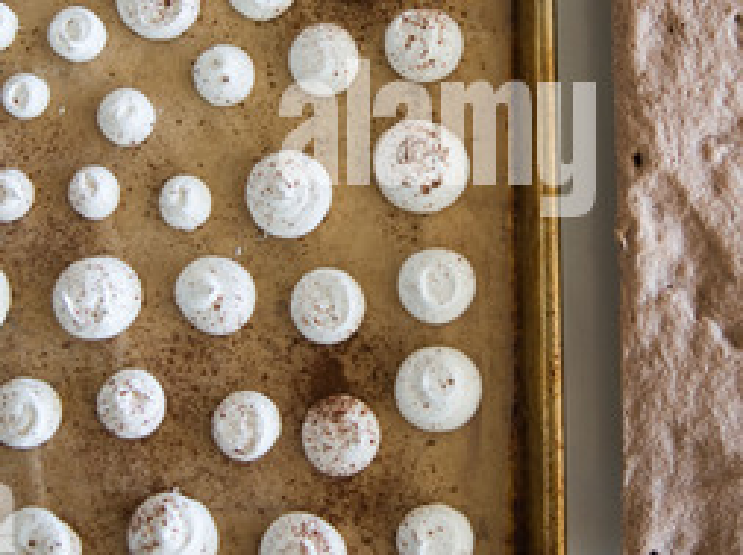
Input: How far from the camera would you say the meringue mushroom @ <421, 165> is (cm)?
Output: I'd estimate 60.5 centimeters.
Input: Tell me the width of the meringue mushroom @ <421, 165> in the real world. In cm, please.
Output: roughly 3.3 centimeters
